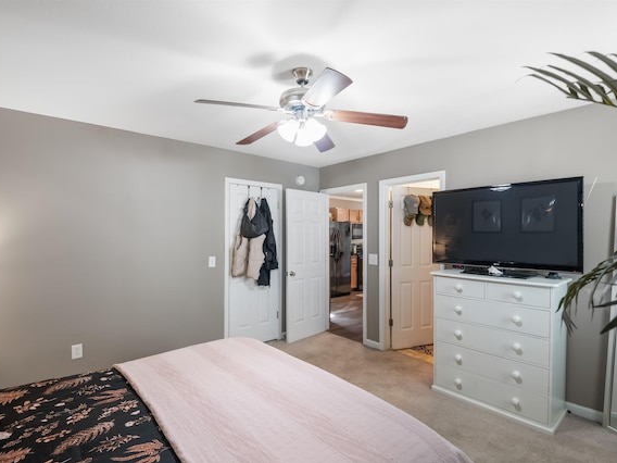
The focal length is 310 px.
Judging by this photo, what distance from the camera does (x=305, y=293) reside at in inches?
162

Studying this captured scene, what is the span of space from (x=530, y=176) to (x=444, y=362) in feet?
5.68

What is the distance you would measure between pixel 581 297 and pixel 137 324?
12.4ft

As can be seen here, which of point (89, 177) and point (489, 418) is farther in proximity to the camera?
point (89, 177)

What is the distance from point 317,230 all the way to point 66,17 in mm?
3226

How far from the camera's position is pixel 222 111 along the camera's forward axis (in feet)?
8.20

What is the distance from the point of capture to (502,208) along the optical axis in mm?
2521

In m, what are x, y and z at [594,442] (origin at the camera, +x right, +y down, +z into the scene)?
(1.89, 1.39, 2.02)

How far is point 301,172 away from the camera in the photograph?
4.32 metres

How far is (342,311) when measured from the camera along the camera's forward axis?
218 inches

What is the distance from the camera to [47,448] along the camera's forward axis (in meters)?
1.17

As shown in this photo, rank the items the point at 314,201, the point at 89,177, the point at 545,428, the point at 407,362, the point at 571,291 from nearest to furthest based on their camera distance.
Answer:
1. the point at 571,291
2. the point at 545,428
3. the point at 89,177
4. the point at 407,362
5. the point at 314,201

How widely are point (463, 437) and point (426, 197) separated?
2507 mm

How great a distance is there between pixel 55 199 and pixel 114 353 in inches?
57.1

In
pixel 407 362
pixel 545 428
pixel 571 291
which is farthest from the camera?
pixel 407 362

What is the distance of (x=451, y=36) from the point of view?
60.6 inches

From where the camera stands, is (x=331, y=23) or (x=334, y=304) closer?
(x=331, y=23)

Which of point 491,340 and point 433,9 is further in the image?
point 491,340

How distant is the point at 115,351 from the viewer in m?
2.92

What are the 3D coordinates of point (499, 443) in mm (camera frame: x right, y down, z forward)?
(1256, 1398, 2029)

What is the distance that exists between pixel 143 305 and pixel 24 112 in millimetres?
1866

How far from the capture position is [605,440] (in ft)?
6.67

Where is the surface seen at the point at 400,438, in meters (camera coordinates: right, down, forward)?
(0.35, 0.80, 1.19)
